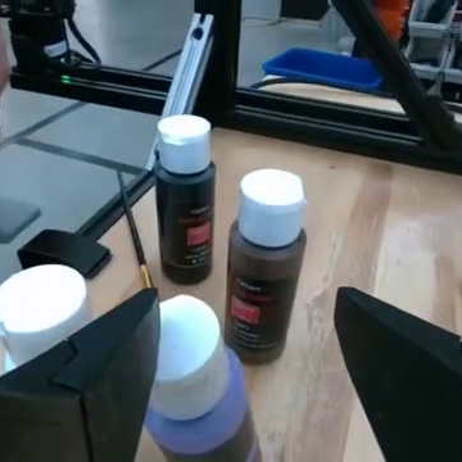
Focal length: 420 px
- fingertips—the purple bottle at <199, 416> distance (cm)? No need to be exact. Say it as you would aloud.
- Three centimetres.
- Tell me the along-axis distance from the gripper's tips to the dark bottle at <185, 168>. I need it in cm. No need to be exact. Say it as you would aloud.
- Eleven centimetres.
- pointing at the dark bottle at <185, 168>: required horizontal and vertical move
I need it in cm. No need to be exact. Say it as you would aloud.
- Left: two centimetres; up: one centimetre.
